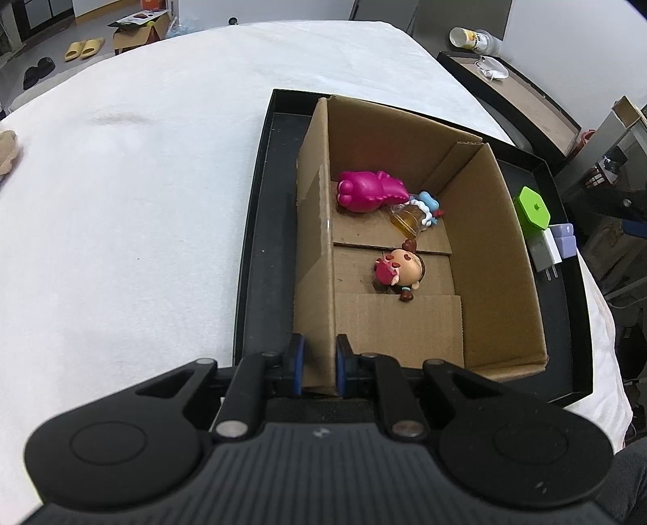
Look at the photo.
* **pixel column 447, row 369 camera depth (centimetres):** 9
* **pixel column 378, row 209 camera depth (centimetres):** 27
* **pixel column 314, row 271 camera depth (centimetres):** 15
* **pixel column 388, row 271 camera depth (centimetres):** 22
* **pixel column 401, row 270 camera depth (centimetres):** 22
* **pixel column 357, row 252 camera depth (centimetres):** 25
